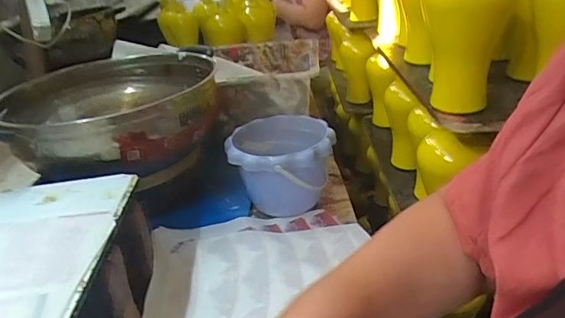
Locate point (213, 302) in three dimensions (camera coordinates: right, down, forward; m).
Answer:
(-0.084, 0.174, 0.557)

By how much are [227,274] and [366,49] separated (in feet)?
3.071

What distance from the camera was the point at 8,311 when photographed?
0.382m

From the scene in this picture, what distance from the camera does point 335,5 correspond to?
5.780 feet

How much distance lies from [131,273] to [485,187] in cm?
38.1

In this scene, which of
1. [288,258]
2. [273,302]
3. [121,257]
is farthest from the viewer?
[288,258]

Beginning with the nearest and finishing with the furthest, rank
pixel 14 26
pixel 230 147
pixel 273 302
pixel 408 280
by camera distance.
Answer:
pixel 408 280, pixel 273 302, pixel 230 147, pixel 14 26

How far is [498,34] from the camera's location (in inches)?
20.96

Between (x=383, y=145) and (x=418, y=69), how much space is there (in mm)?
366

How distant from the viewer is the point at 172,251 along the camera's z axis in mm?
655

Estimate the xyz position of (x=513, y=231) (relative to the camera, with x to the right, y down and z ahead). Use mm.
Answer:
(143, 45, 282)

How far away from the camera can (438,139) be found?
2.098ft

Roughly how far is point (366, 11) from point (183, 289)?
90.9 cm

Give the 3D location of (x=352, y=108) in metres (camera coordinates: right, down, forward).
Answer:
(0.211, -0.151, 1.379)

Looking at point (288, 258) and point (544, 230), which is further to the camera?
point (288, 258)

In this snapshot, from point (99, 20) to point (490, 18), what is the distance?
130.8cm

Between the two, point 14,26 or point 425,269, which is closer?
point 425,269

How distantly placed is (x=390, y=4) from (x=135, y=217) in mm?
756

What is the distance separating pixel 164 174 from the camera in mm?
728

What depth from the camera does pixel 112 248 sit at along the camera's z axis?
0.465 metres

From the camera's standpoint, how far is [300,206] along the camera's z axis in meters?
0.701

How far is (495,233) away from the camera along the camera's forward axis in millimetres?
288

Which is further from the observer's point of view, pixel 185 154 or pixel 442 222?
pixel 185 154
